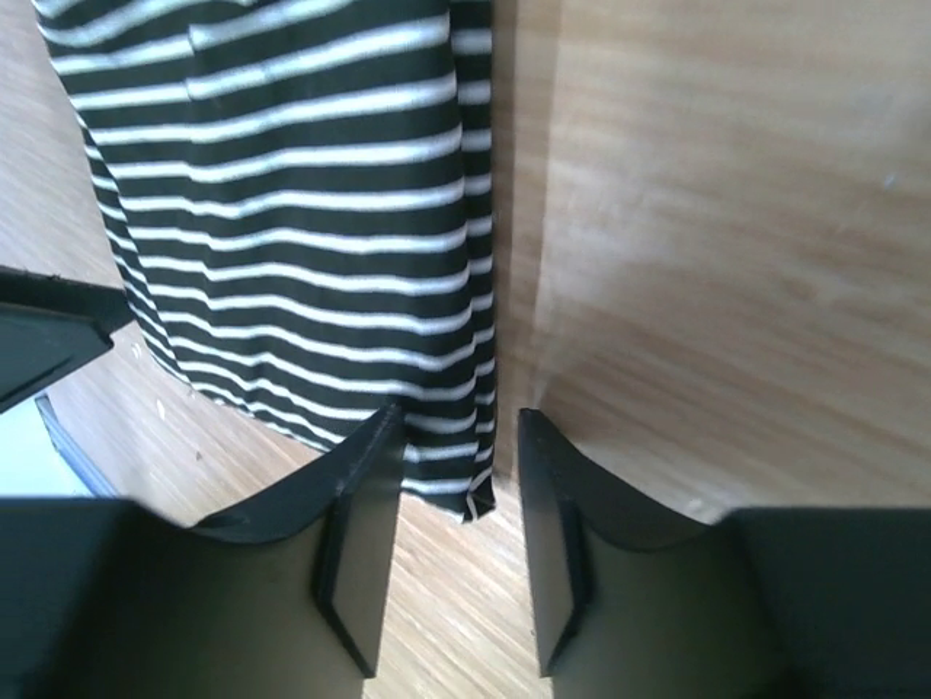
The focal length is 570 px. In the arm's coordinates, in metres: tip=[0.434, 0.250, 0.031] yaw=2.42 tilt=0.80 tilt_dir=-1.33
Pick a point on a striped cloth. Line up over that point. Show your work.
Striped cloth: at (288, 152)
Going straight down, the gripper lands at: (457, 417)
Offset right in the picture ~ -0.044 m
Offset up in the picture ~ 0.064 m
Picture right, in the arm's axes = (cos(yaw), sin(yaw)) = (cos(2.42), sin(2.42)) = (-0.751, 0.661)
Picture up, in the arm's axes = (-sin(yaw), cos(yaw)) = (-0.661, -0.751)
Move = offset right * picture right + offset up * picture up = -0.044 * (-0.751, 0.661) + 0.064 * (-0.661, -0.751) = (-0.009, -0.077) m
Goal = tip + move = (0.434, 0.250) + (-0.009, -0.077) = (0.425, 0.173) m
Distance to move = sqrt((-0.009)**2 + (-0.077)**2) = 0.078 m
Lined up before moving (within 0.02 m)? 0.078 >= 0.02, so no
